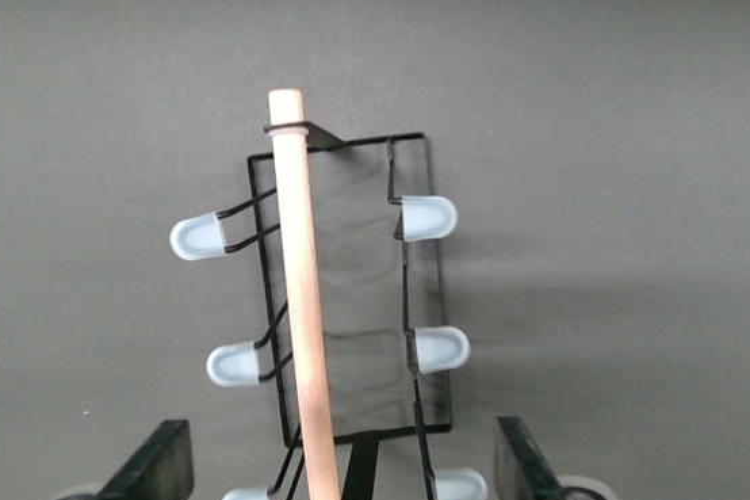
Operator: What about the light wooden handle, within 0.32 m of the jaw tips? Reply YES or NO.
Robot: YES
